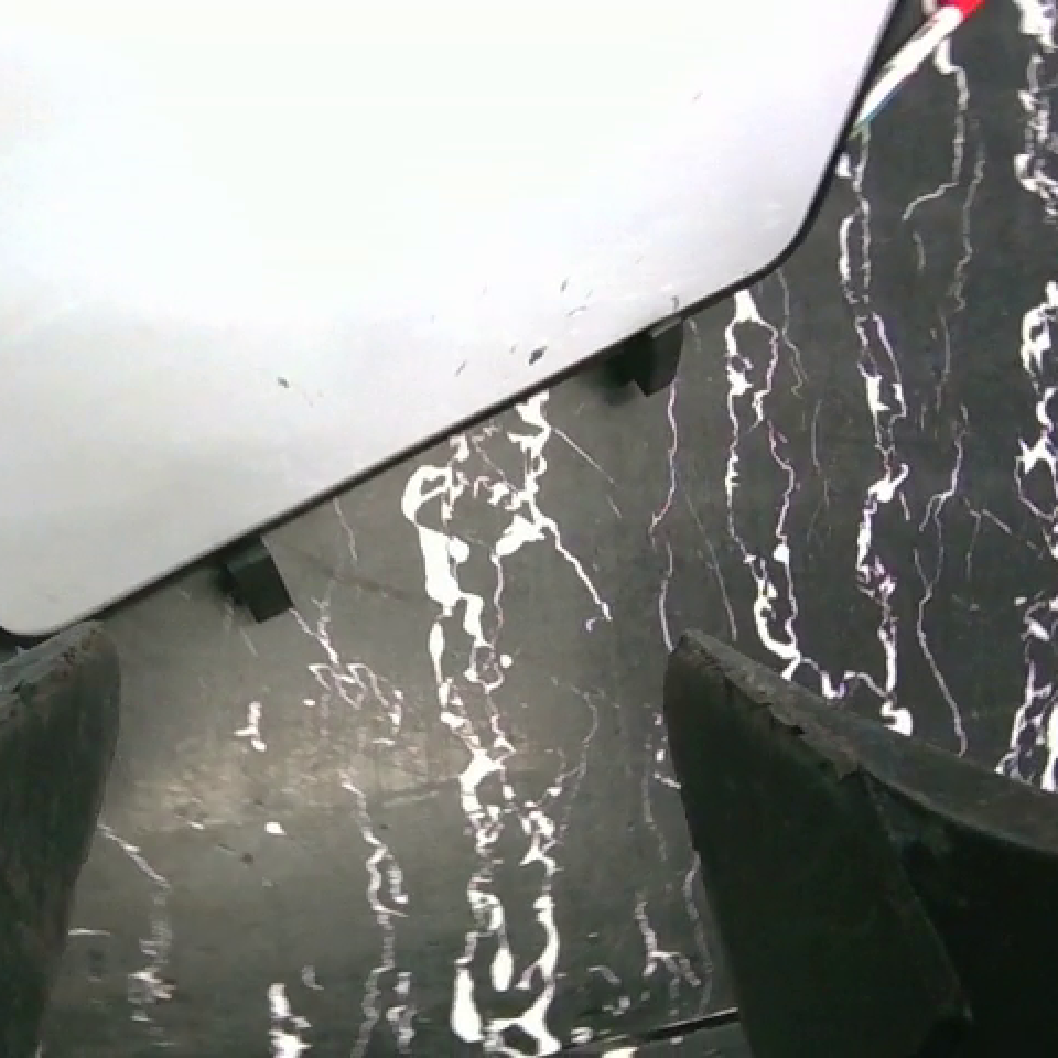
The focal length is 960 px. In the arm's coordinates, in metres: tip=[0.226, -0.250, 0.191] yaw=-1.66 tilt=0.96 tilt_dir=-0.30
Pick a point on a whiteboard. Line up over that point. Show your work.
Whiteboard: pixel (131, 254)
Spot straight below the gripper: (255, 620)
Offset right in the image ≈ -0.040 m
Offset up in the image ≈ 0.075 m
Image right, in the arm's axes = (cos(yaw), sin(yaw)) = (cos(-1.66), sin(-1.66)) = (-0.089, -0.996)
Image up, in the arm's axes = (-sin(yaw), cos(yaw)) = (0.996, -0.089)
Move = offset right × image right + offset up × image up = -0.040 × (-0.089, -0.996) + 0.075 × (0.996, -0.089) = (0.078, 0.033) m
Target = tip + move = (0.226, -0.250) + (0.078, 0.033) = (0.304, -0.217) m
Distance to move = √(0.078² + 0.033²) = 0.085 m
Lined up before moving (within 0.02 m)? 0.085 ≥ 0.02, so no
